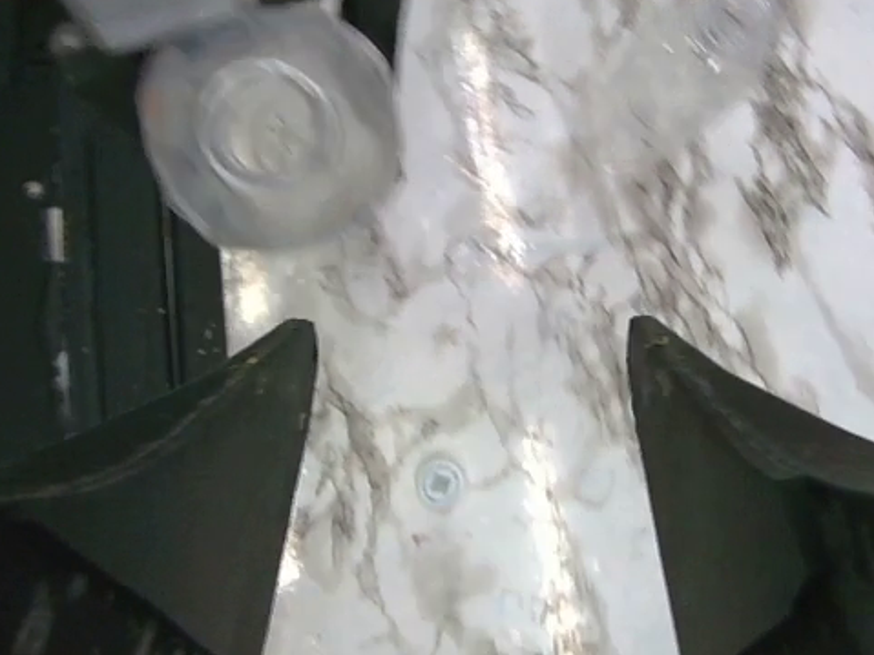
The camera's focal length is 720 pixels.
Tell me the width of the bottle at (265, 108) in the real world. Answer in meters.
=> 0.068 meters
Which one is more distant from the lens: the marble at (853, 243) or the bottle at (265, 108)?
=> the marble
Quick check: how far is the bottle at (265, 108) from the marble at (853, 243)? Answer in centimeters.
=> 45.4 centimeters
